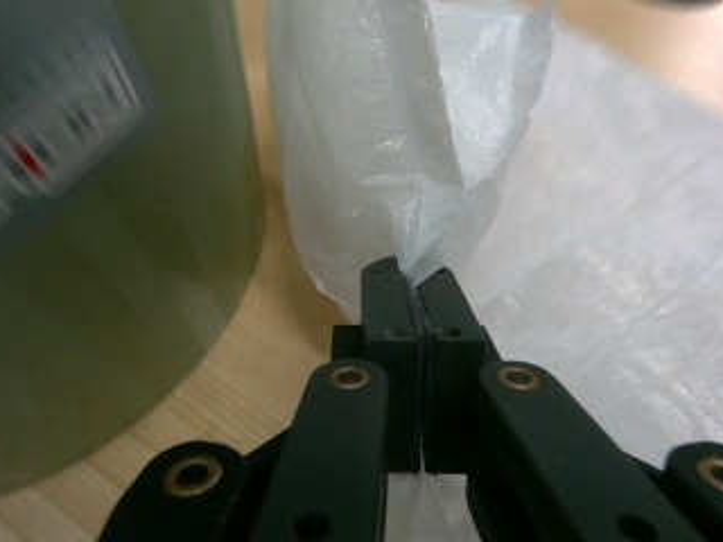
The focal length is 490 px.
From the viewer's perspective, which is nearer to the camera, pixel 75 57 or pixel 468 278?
pixel 75 57

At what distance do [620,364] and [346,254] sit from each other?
7.5 centimetres

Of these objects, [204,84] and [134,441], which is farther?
[134,441]

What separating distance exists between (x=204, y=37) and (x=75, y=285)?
0.156 ft

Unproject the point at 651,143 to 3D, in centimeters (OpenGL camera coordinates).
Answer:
(9.9, 4.3, -16.6)

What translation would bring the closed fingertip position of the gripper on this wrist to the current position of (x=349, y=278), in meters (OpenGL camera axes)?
(-0.012, 0.004, -0.007)

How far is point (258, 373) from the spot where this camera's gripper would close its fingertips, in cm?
4.3

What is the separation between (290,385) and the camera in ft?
0.413

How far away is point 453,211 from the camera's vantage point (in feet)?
0.413

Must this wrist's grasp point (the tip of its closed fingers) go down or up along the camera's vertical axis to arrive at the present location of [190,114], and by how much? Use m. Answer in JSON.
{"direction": "up", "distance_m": 0.034}

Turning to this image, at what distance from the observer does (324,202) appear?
0.420 ft

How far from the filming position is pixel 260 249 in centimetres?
14.5

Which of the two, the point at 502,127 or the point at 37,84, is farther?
the point at 502,127

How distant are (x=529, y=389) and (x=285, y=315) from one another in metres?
0.082

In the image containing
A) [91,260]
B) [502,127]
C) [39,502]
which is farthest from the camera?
[502,127]

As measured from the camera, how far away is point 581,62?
0.191 metres

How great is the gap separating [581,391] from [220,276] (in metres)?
0.094

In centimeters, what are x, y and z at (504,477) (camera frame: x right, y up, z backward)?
(1.9, -2.8, -6.6)

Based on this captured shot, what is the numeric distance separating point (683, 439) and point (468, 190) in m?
0.079

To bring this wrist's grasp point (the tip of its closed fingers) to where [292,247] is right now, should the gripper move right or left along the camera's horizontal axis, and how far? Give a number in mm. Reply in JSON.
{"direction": "left", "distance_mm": 29}

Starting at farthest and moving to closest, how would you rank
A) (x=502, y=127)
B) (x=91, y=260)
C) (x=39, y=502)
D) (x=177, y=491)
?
(x=502, y=127) > (x=39, y=502) > (x=91, y=260) > (x=177, y=491)

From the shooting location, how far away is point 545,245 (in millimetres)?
145

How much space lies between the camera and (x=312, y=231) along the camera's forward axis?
0.437 ft

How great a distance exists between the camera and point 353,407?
65 mm

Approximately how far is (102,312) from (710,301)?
5.84 inches

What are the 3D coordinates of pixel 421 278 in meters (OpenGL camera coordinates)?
(0.013, -0.002, -0.106)

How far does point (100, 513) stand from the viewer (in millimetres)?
111
